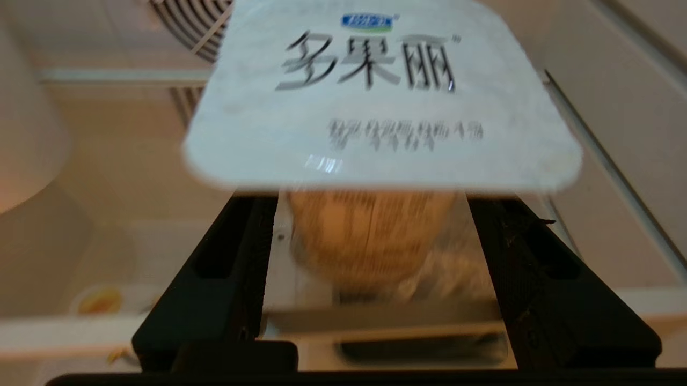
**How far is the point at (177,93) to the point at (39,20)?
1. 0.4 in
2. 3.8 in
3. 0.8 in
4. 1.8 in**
2

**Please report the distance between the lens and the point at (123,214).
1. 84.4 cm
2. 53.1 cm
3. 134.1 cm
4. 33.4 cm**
4

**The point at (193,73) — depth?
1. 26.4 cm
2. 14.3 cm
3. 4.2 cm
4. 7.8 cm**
1

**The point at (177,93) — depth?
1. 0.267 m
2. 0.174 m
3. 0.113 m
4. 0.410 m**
1

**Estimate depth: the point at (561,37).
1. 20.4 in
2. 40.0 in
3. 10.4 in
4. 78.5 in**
3

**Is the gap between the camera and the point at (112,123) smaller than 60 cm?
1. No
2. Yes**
2

